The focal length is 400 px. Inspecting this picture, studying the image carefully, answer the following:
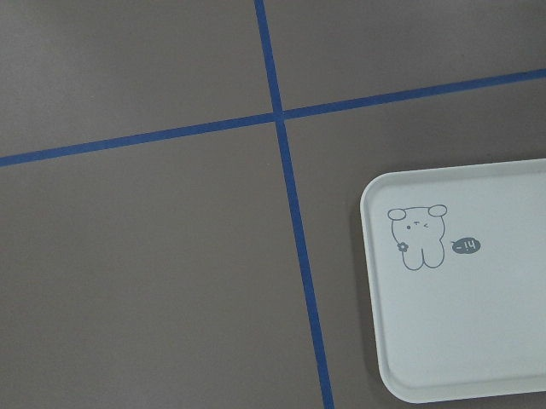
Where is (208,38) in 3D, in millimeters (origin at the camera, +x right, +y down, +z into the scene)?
(-70, -183, 431)

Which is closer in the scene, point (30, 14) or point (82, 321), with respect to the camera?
point (82, 321)

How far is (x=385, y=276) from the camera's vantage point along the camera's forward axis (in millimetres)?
397

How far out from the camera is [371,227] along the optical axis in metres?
0.40

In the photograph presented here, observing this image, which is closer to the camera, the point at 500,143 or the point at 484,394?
the point at 484,394

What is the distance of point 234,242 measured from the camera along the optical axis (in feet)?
1.33

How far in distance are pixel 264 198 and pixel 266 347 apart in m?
0.15

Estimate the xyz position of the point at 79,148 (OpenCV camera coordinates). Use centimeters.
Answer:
(-20.5, -6.2, 41.9)

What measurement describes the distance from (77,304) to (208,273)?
0.14 meters

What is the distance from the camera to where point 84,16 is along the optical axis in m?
0.44

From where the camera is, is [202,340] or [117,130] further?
[117,130]

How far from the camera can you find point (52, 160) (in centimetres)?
41.8

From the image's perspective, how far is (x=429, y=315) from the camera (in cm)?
39.2

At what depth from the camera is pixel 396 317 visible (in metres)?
0.39

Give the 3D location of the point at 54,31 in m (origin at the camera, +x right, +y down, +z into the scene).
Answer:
(-0.241, -0.194, 0.434)

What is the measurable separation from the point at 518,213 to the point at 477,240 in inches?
2.03

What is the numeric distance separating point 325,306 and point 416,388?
0.12 meters

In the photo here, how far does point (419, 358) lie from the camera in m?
0.39

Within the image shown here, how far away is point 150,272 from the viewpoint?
0.40 meters

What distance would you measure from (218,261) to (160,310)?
2.99 inches

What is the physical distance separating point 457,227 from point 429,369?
0.14 m
